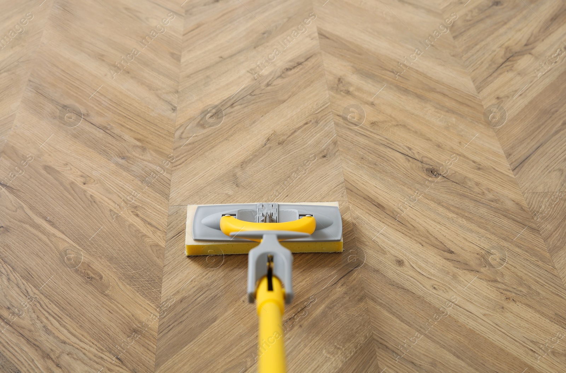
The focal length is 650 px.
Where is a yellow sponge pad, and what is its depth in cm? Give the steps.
Location: (250, 245)
Opposite edges: (184, 240), (342, 239)
Size in pixels = √((342 − 184)² + (240 − 239)²) = 158 px
Physical size ≈ 27.1 cm
Depth = focal length × physical size / size in pixels = 650 × 27.1 / 158 = 111.5 cm
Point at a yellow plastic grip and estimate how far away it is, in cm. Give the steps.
Location: (248, 226)
Opposite edges: (220, 225), (315, 225)
Size in pixels = 315 − 220 = 95 px
Physical size ≈ 15.7 cm
Depth = focal length × physical size / size in pixels = 650 × 15.7 / 95 = 107.4 cm
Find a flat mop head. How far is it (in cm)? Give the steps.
Location: (263, 218)
Opposite edges: (186, 228), (341, 224)
Size in pixels = √((341 − 186)² + (228 − 224)²) = 155 px
Physical size ≈ 26.5 cm
Depth = focal length × physical size / size in pixels = 650 × 26.5 / 155 = 111.1 cm
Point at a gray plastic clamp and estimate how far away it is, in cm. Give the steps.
Location: (277, 259)
Opposite edges: (269, 230), (286, 303)
Size in pixels = √((286 − 269)² + (303 − 230)²) = 75 px
Physical size ≈ 11.0 cm
Depth = focal length × physical size / size in pixels = 650 × 11.0 / 75 = 95.3 cm
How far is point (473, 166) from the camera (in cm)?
123.9
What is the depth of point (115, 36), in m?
1.43
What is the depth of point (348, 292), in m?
1.10
